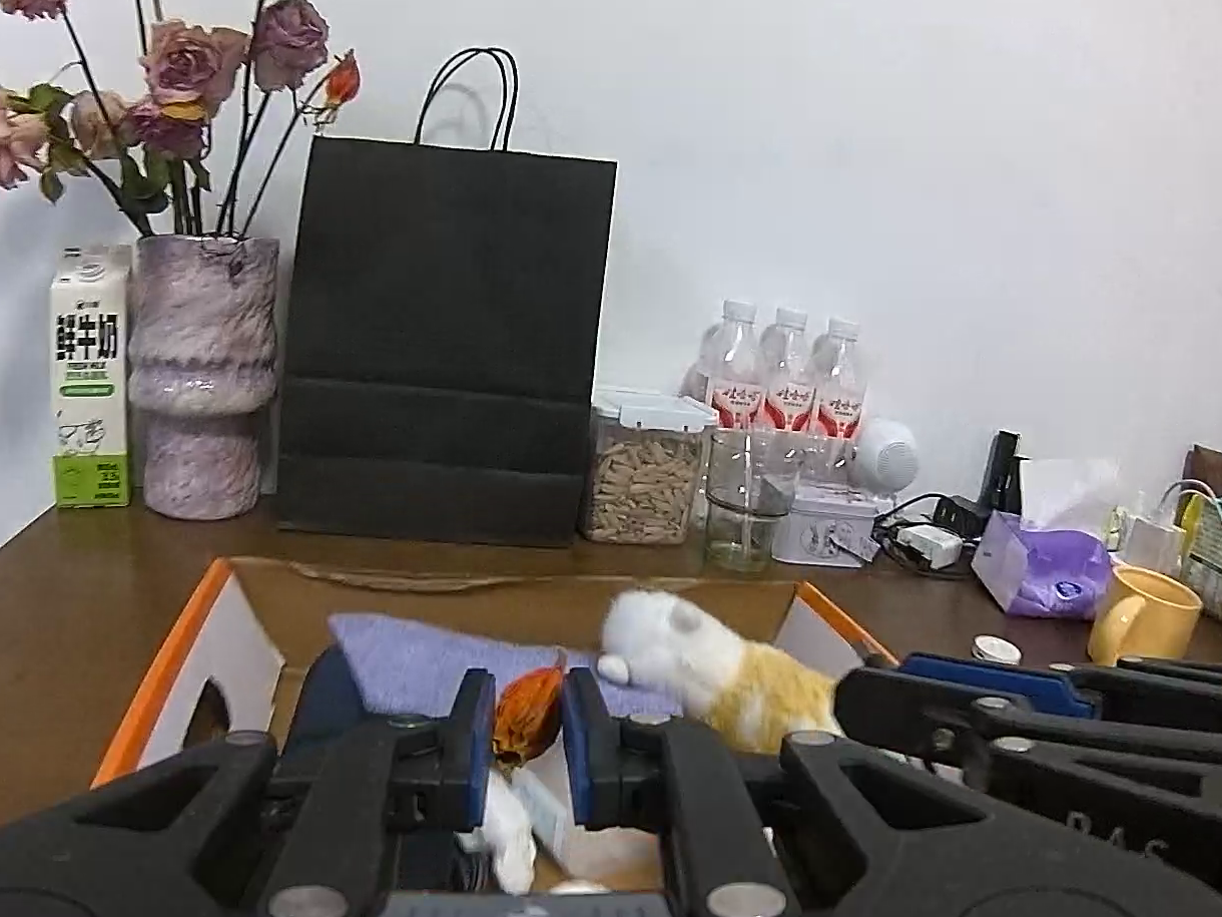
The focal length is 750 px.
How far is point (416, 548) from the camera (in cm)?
61.1
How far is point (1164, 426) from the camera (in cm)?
84.7
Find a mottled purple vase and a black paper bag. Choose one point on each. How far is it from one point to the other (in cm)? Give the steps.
Mottled purple vase: pixel (204, 295), depth ~ 53.8 cm
Black paper bag: pixel (449, 273), depth ~ 57.5 cm
Gap in the image plane ~ 19.4 cm
Depth gap = 57.5 - 53.8 = 3.7 cm
Straight-line distance = sqrt(gap in the image plane**2 + depth gap**2) = sqrt(19.4**2 + 3.7**2) = 19.7 cm
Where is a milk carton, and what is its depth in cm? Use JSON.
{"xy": [93, 282], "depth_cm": 54.7}
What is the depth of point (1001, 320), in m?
0.759
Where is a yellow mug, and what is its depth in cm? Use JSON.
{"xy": [1150, 611], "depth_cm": 44.2}
